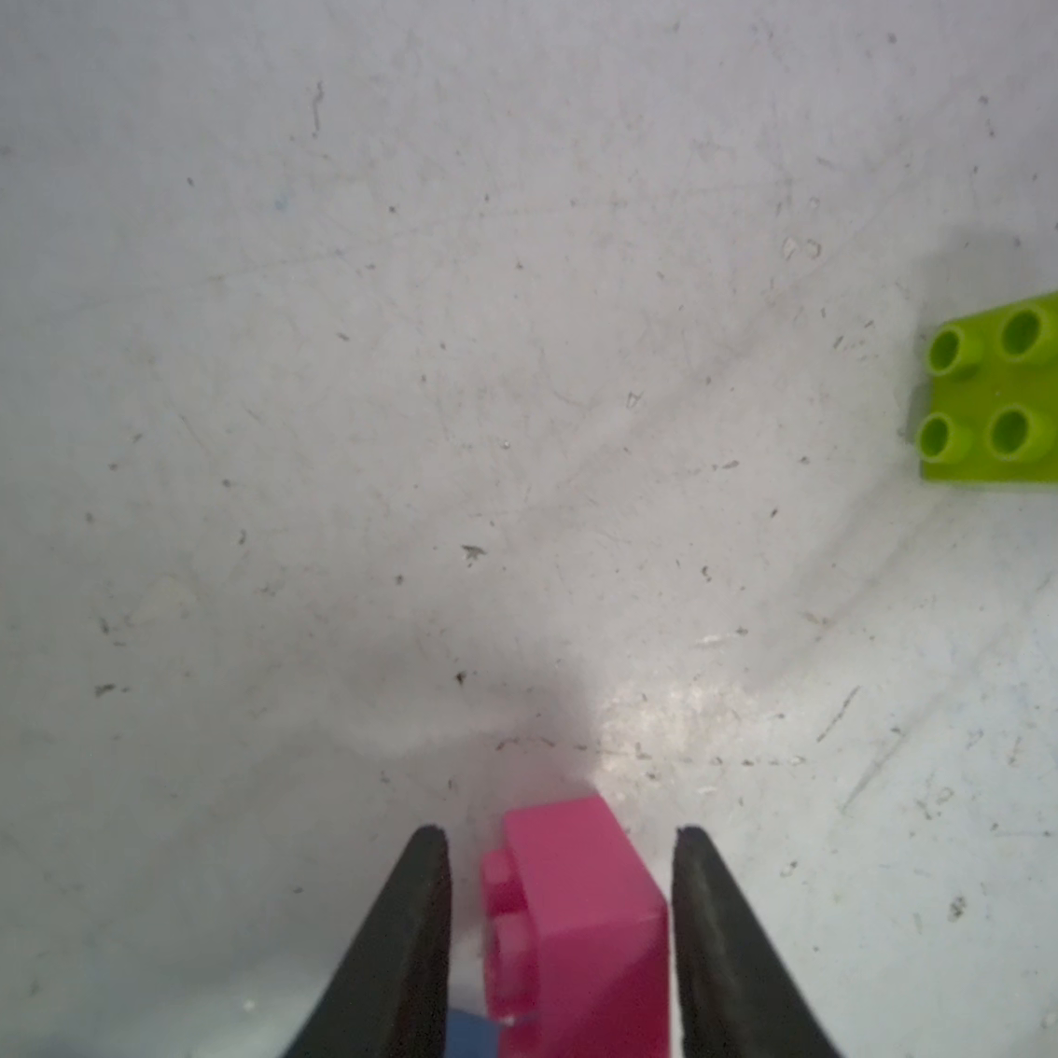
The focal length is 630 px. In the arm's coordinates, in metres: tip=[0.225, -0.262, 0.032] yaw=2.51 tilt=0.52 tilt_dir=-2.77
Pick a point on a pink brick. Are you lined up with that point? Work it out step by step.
Pink brick: pixel (578, 907)
Where the gripper would land: (560, 856)
Gap right in the picture ≈ 0.002 m
Gap up in the picture ≈ -0.004 m
Picture right, in the arm's axes = (cos(yaw), sin(yaw)) = (cos(2.51), sin(2.51)) = (-0.807, 0.590)
Picture up, in the arm's axes = (-sin(yaw), cos(yaw)) = (-0.590, -0.807)
Move = gap right × picture right + gap up × picture up = 0.002 × (-0.807, 0.590) + (-0.004) × (-0.590, -0.807) = (0.001, 0.004) m
Target = tip + move = (0.225, -0.262) + (0.001, 0.004) = (0.226, -0.258) m
Length of the move = √(0.001² + 0.004²) = 0.004 m
Lined up (within 0.02 m)? 0.004 < 0.02, so yes
